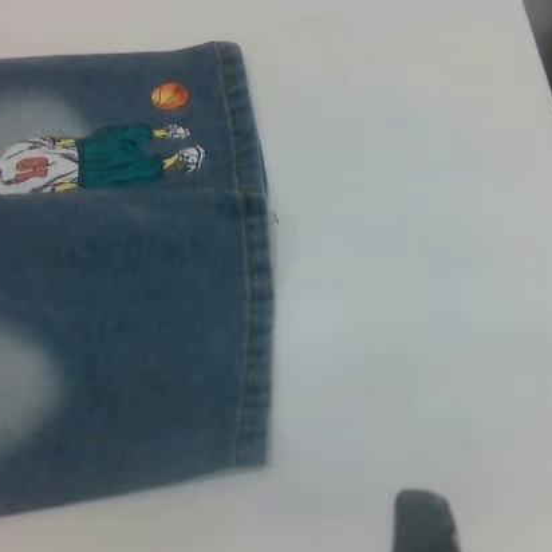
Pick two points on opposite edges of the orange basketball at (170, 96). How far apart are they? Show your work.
Actual size ~ 2.8 cm
Endpoints: (152, 96), (189, 96)
Size in pixels = 189 - 152 = 37 px
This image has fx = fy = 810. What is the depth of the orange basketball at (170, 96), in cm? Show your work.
Distance = focal length * actual size / size in pixels = 810 * 2.8 / 37 = 61.3 cm
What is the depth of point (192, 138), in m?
0.580
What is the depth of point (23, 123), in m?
0.598
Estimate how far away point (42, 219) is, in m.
0.518
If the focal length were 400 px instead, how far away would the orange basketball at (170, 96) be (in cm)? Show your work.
Distance = focal length * actual size / size in pixels = 400 * 2.8 / 37 = 30.3 cm
